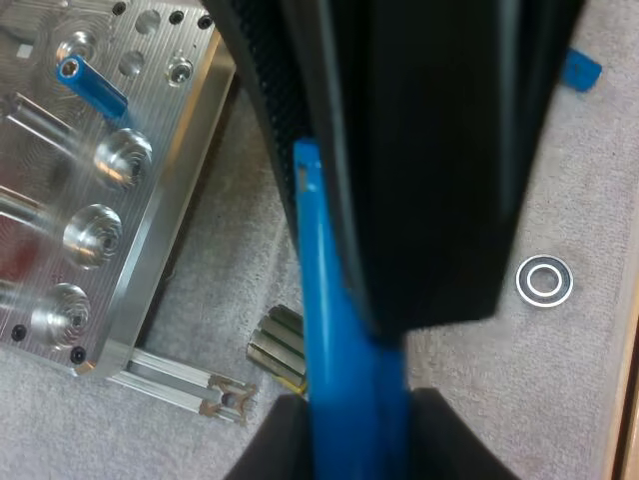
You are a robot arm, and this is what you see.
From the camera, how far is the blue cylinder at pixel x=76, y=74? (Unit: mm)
Somewhere near 343 mm.

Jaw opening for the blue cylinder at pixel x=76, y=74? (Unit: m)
The blue cylinder at pixel x=76, y=74: about 0.017 m.

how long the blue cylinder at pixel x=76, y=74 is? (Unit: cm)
It's about 4.5 cm long.

